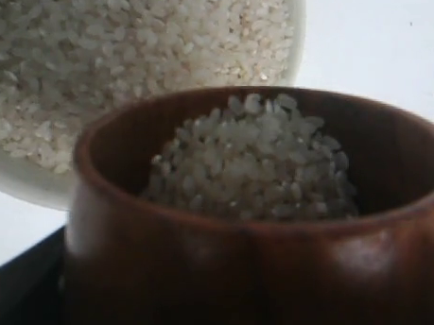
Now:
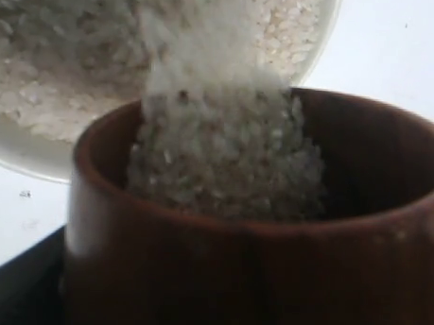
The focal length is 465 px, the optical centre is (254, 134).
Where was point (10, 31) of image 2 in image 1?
[16, 79]
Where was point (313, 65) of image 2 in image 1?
[299, 58]
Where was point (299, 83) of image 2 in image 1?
[291, 79]
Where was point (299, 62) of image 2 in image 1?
[284, 58]
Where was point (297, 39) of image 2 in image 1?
[274, 35]
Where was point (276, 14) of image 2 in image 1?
[246, 17]
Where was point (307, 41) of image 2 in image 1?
[284, 35]
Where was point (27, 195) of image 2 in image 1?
hidden
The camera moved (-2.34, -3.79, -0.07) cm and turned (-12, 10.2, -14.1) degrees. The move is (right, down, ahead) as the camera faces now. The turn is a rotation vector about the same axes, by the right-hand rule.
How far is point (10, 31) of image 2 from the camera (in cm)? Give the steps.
Match in image 1: (16, 79)
Lens distortion: small
With the camera's turn undone = (16, 79) rotated by (12, -10.2, 14.1) degrees = (-82, -117)
Shift in y = -117 - 31 = -148 px
Pixels from centre = -117 - 134 = -251 px
Depth = (focal length * move down - pixels from centre * move ahead) / shift = (465 * (-3.79) - (-251) * (-0.07)) / (-148) = (-1762.35 - 17.57) / (-148) = -1779.92 / (-148) = 12.0 cm
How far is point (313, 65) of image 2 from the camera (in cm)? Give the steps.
Match in image 1: (299, 58)
Lens distortion: small
With the camera's turn undone = (299, 58) rotated by (12, -10.2, 14.1) degrees = (247, -42)
Shift in y = -42 - 65 = -107 px
Pixels from centre = -42 - 134 = -176 px
Depth = (focal length * move down - pixels from centre * move ahead) / shift = (465 * (-3.79) - (-176) * (-0.07)) / (-107) = (-1762.35 - 12.32) / (-107) = -1774.67 / (-107) = 16.6 cm
